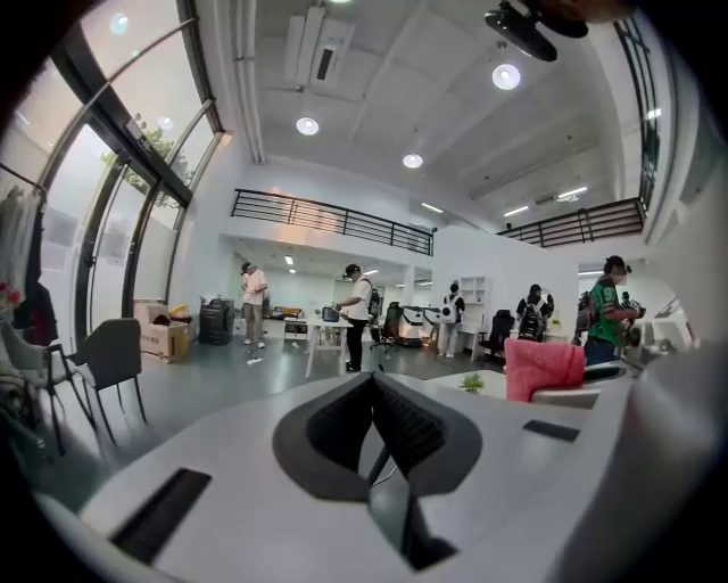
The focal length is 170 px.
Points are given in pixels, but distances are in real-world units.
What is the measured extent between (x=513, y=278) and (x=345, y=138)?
500.2 cm

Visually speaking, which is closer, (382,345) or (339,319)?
(339,319)

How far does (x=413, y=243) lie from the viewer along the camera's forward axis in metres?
4.701

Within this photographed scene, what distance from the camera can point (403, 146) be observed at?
3645 mm

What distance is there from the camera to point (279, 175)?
348.5 cm

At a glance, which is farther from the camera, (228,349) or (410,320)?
(410,320)

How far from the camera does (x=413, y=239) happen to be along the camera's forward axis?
4.708 metres

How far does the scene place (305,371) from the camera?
2223 mm

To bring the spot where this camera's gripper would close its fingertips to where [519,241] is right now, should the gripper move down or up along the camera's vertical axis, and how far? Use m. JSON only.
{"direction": "up", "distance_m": 1.035}

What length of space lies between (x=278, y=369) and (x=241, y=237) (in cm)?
287.5

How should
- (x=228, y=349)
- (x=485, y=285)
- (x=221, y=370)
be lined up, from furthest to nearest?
(x=485, y=285) > (x=228, y=349) > (x=221, y=370)

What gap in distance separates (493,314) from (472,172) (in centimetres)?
422.3

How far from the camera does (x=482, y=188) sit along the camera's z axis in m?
4.587

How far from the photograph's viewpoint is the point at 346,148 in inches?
146.07

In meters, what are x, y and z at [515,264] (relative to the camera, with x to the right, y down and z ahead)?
(2.992, -0.512, 2.836)

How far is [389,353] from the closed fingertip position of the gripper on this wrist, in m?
3.609

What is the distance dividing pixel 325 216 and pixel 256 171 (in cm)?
216.3

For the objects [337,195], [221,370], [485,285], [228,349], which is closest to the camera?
[221,370]

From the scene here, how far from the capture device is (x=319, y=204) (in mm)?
3781

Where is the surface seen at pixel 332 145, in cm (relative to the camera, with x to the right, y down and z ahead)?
(-90.2, -367.9, 355.2)

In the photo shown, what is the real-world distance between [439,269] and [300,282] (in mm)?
4059

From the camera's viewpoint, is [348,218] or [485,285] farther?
[348,218]

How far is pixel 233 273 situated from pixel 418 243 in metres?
5.092

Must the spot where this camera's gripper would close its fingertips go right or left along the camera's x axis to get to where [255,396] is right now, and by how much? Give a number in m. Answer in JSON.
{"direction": "left", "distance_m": 1.146}

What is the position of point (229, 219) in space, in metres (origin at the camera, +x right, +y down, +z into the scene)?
(-3.062, -1.561, 3.017)

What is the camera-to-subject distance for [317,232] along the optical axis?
12.218 feet

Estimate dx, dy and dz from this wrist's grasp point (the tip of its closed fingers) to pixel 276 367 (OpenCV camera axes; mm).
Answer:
(-1324, 1063, 2075)
